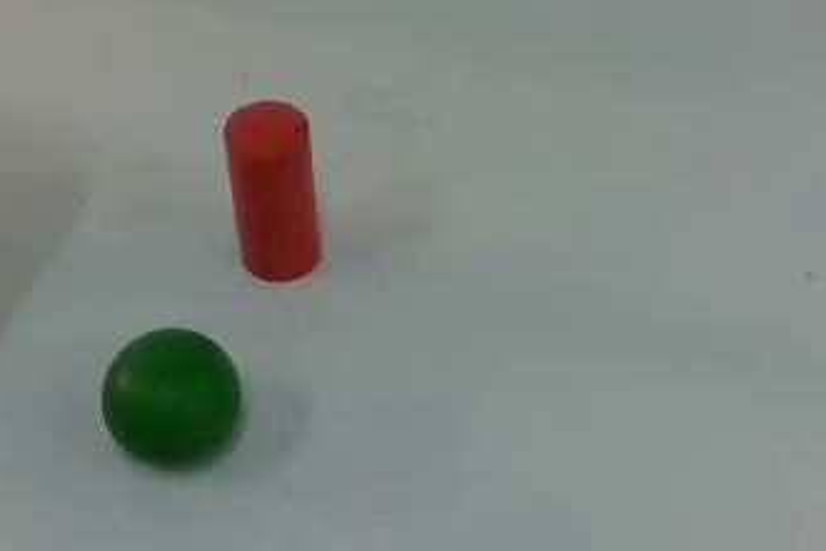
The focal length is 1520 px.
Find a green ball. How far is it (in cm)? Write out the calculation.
Location: (173, 390)
Edges: (103, 397), (240, 397)
Span in pixels = 240 - 103 = 137 px
Actual span: about 4.3 cm
Distance from the camera = focal length * actual span / span in pixels = 1520 * 4.3 / 137 = 47.7 cm
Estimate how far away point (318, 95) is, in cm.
61.5
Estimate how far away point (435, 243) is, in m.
0.558
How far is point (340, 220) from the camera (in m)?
0.567
